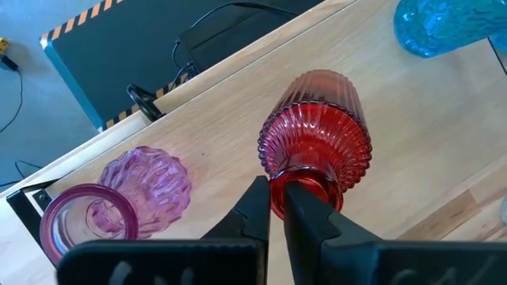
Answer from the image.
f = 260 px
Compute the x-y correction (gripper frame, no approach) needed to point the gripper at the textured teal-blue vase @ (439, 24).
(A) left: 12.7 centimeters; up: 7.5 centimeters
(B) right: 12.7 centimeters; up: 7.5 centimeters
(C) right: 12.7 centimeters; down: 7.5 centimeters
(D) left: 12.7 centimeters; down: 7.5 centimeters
(B) right: 12.7 centimeters; up: 7.5 centimeters
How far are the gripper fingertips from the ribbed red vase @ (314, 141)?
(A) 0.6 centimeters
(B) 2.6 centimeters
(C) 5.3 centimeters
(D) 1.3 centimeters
(B) 2.6 centimeters
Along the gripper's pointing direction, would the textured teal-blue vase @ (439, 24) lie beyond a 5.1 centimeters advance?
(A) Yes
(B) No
(A) Yes
